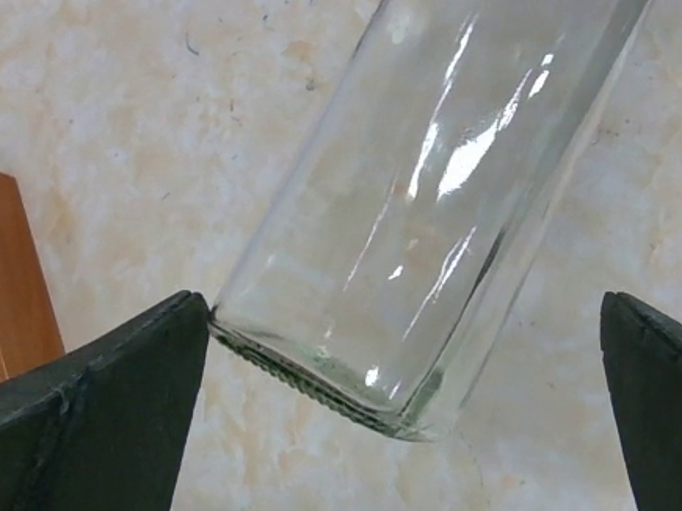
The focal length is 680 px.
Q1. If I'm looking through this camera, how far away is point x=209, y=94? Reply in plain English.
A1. Along the camera's viewing axis, point x=209, y=94 is 17.6 inches out.

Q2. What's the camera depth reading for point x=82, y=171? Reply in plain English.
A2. Judging by eye, point x=82, y=171 is 19.1 inches from the camera.

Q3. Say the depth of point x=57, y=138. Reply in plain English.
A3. Point x=57, y=138 is at a depth of 19.8 inches.

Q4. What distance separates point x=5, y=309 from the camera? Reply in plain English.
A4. Looking through the camera, point x=5, y=309 is about 17.2 inches away.

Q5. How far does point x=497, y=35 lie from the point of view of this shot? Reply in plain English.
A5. In camera coordinates, point x=497, y=35 has a depth of 6.1 inches.

